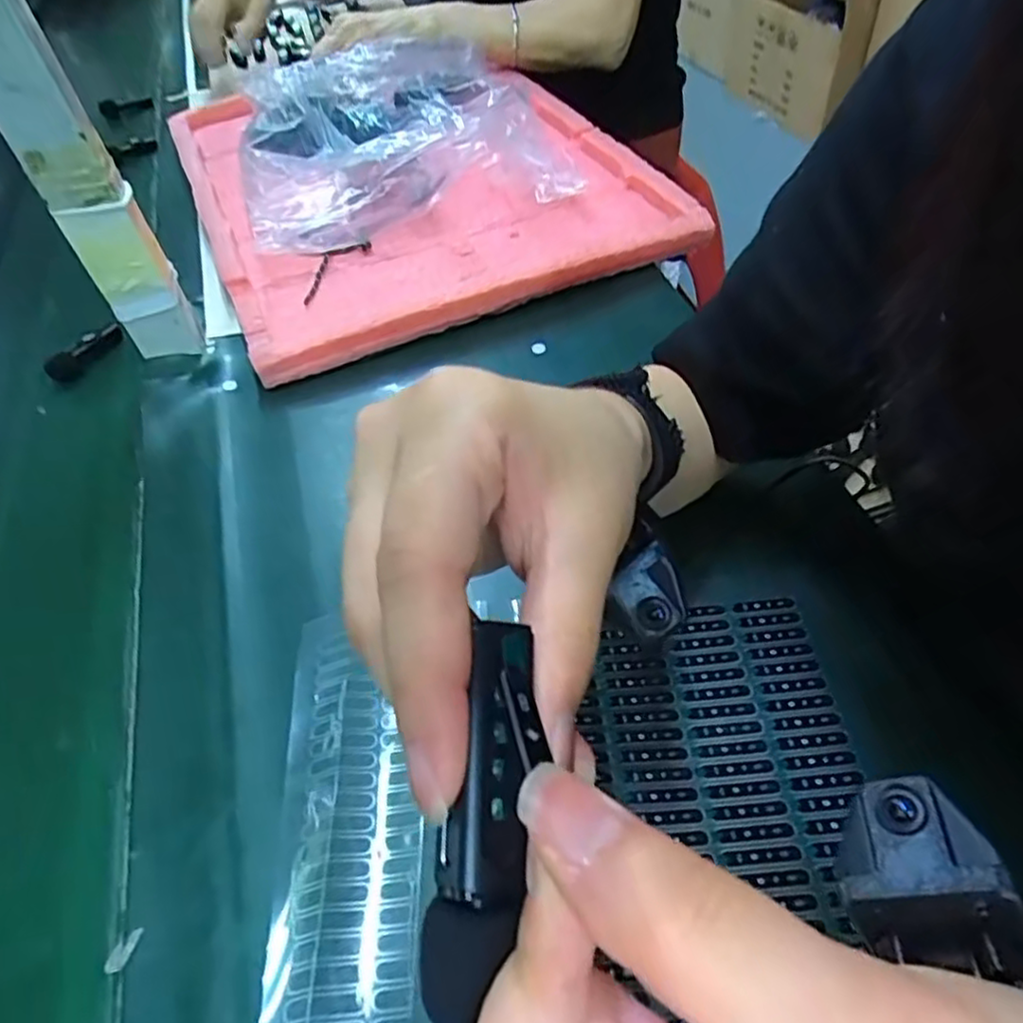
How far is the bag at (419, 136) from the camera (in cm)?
63.2
